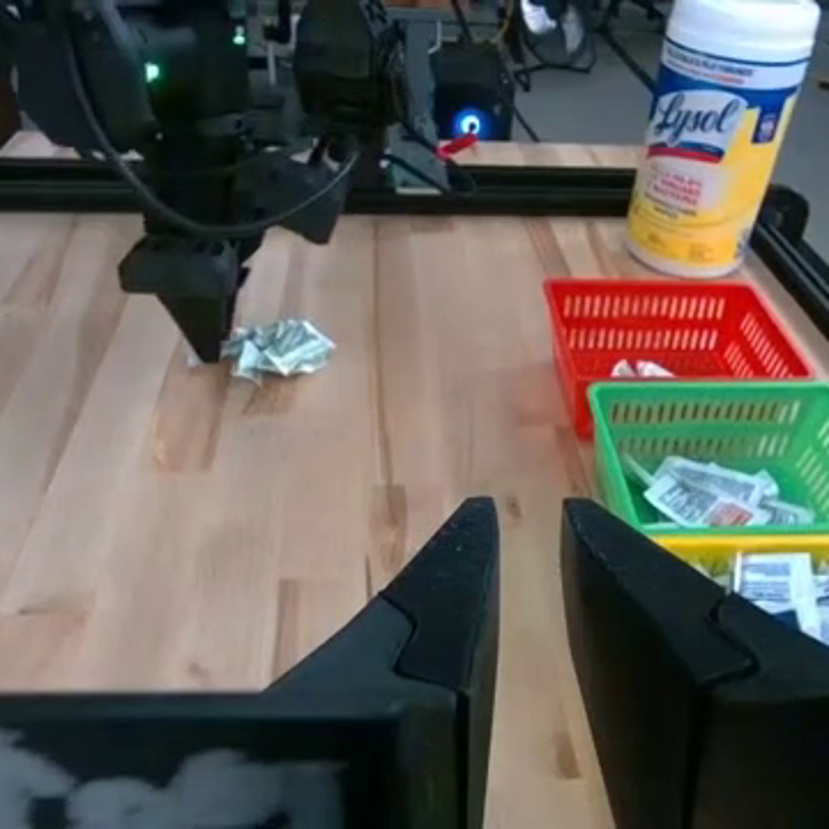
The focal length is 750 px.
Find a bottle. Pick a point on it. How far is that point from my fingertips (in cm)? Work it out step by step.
Where the fingertips would meet: at (550, 543), depth ≈ 10.9 cm
Bottle: at (738, 42), depth ≈ 52.7 cm
Forward = object depth - fingertip depth = 52.7 - 10.9 = 41.8 cm
Right of the fingertips ≈ 17.4 cm
Down from the fingertips ≈ -28.3 cm
Distance = √(forward² + right² + down²) = √(41.8² + 17.4² + (-28.3)²) = 53.4 cm
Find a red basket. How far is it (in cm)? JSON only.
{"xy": [696, 325], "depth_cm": 54.3}
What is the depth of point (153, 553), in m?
0.386
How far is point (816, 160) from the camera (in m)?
3.421
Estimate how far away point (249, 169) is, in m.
0.420
